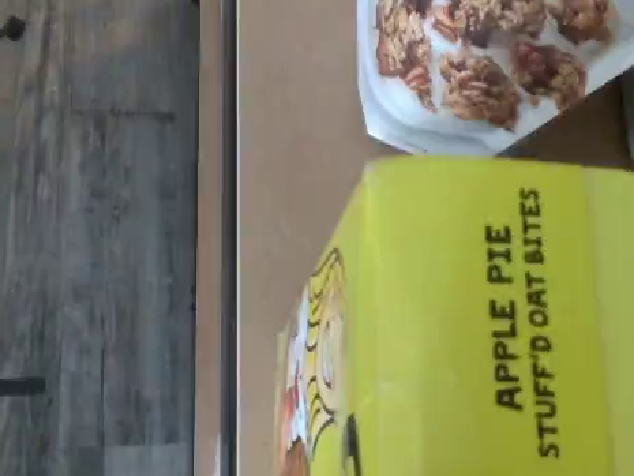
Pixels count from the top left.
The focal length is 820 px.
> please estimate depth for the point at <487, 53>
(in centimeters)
23.7 cm.
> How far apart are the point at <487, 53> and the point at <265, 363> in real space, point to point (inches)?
Looks like 4.7 in.
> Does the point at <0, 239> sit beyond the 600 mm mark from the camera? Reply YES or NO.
YES
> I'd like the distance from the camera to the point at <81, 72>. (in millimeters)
Around 1084 mm.
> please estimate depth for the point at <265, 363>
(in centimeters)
27.2 cm or so.
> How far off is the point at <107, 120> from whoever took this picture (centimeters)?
Around 106.9 cm.
